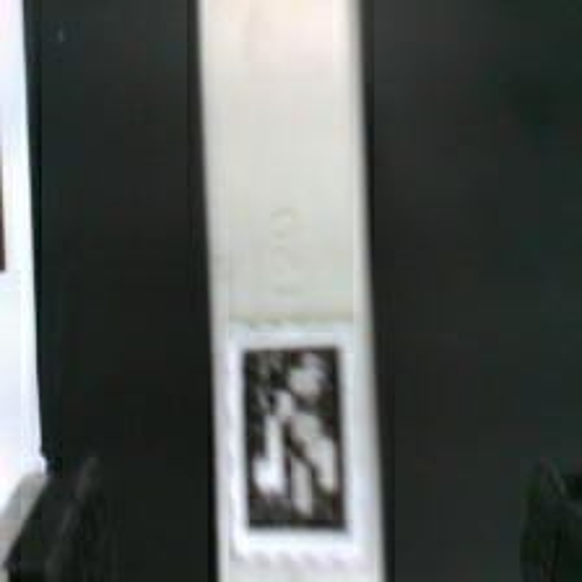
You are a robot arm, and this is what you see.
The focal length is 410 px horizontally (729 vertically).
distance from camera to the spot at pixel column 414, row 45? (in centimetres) About 13.2 cm
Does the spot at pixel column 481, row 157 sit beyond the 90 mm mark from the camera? Yes
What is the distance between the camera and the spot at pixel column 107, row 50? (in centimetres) About 14.4 cm
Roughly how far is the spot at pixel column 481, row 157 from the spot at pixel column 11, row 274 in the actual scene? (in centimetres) About 16.3 cm
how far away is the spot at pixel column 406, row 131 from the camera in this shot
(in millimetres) About 132 mm
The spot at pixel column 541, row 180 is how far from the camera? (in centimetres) About 12.8 cm
